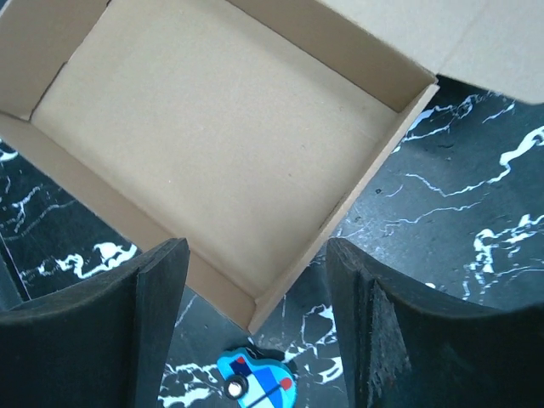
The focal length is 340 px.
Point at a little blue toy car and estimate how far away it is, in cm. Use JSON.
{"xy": [257, 382], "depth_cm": 23.3}
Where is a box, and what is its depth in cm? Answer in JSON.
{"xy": [227, 132], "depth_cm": 26.3}
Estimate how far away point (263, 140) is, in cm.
26.0
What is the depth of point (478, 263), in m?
0.240
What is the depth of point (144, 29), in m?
0.275
